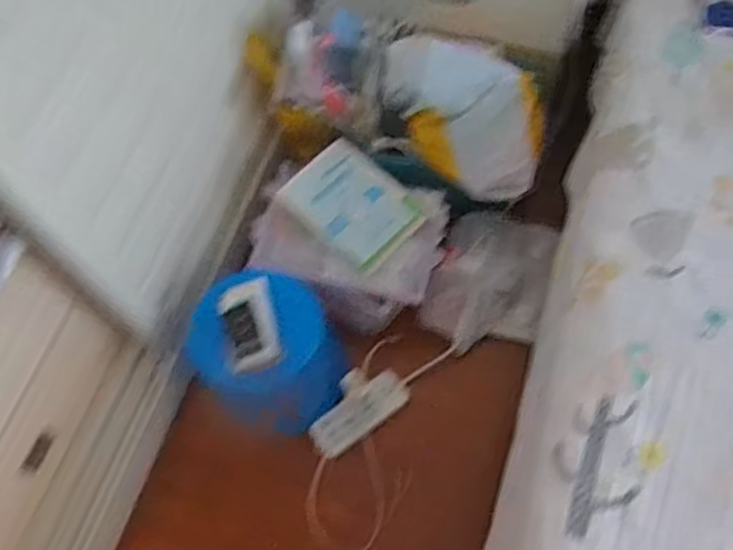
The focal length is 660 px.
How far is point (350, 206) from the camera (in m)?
1.225
